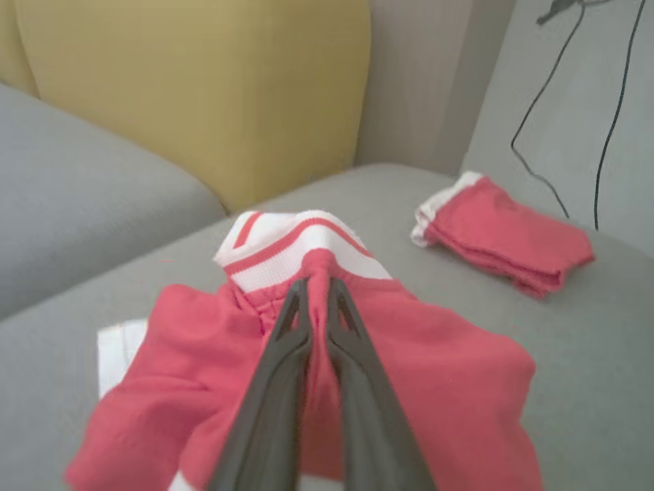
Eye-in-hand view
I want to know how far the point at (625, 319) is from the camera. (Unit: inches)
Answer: ~13.1 in.
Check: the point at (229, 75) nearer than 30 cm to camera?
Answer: No.
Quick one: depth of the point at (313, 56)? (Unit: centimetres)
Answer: ~47.8 cm.
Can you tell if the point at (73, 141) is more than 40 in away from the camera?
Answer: No.
